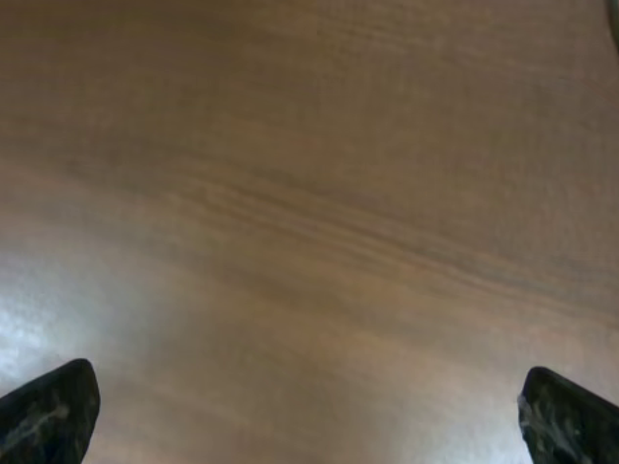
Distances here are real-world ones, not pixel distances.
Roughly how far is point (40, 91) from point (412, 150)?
1.182 feet

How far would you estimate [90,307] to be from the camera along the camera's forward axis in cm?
41.2

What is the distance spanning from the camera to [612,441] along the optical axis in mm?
68

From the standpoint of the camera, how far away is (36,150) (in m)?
0.425

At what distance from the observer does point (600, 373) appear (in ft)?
1.086

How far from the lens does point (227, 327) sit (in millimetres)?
387

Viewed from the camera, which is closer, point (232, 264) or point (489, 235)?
point (489, 235)

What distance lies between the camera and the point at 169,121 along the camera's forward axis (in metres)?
0.399

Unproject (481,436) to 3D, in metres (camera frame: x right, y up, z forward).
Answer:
(0.138, -0.165, 0.347)

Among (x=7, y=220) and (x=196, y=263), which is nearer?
(x=196, y=263)

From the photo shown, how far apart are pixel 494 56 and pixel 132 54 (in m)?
0.321

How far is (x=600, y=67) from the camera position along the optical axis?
33.3 cm

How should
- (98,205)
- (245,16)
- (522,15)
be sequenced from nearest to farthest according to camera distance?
(522,15) < (245,16) < (98,205)

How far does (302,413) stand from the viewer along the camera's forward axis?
374 millimetres

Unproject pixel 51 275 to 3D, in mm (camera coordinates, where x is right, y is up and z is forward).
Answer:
(-248, -42, 420)

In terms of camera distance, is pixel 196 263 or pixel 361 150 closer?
pixel 361 150

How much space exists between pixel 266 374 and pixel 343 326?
0.264 ft

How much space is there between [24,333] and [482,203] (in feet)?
1.449

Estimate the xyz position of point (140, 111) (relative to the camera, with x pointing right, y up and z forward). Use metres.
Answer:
(-0.157, 0.111, 0.405)

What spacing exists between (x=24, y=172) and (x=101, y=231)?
10.3cm

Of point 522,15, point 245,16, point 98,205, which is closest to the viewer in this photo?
point 522,15

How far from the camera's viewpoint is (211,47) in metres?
0.392

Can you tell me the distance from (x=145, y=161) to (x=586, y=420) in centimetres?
39.7
